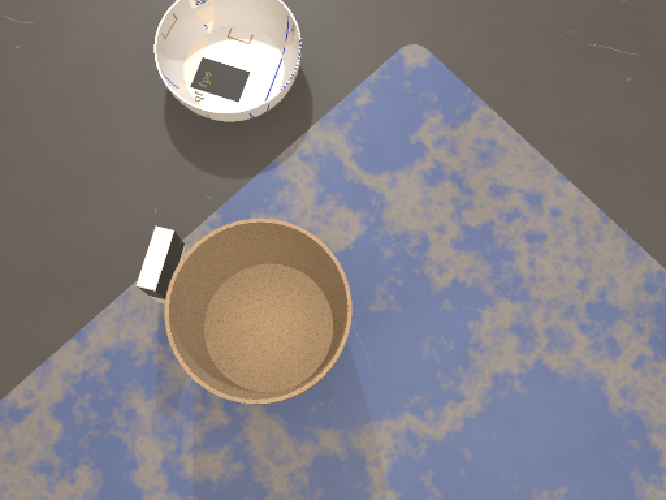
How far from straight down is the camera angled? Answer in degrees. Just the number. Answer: 14
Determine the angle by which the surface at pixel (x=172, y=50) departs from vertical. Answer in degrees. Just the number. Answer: 25
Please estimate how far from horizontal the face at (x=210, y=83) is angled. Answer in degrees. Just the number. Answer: 0
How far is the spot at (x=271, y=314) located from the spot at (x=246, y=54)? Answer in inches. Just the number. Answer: 8.2
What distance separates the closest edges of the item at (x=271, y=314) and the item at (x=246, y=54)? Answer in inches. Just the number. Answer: 3.8
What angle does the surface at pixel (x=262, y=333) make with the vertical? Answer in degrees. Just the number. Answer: 90
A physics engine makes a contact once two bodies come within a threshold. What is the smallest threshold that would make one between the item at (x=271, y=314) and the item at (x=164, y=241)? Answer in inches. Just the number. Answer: 0.5
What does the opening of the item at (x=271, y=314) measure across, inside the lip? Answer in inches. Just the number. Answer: 4.2
